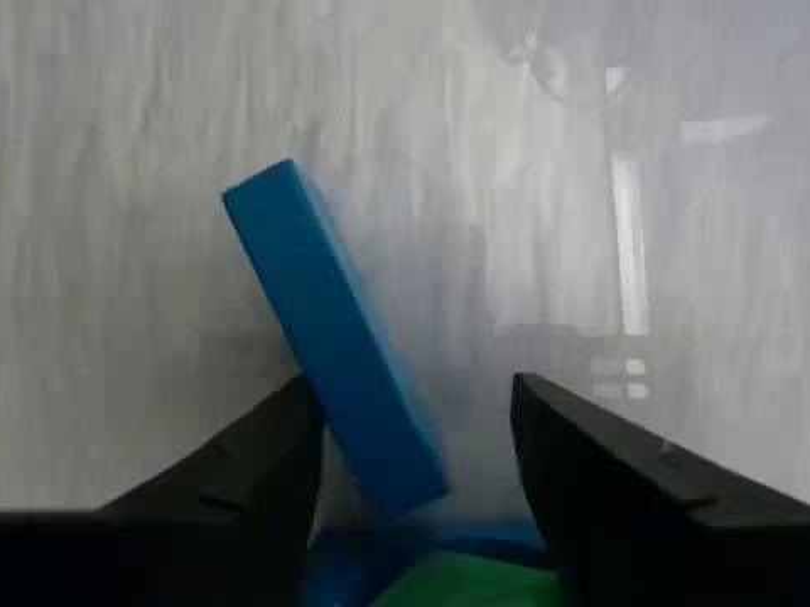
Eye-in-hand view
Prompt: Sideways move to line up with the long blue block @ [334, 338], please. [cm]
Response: Left 1.5 centimetres.

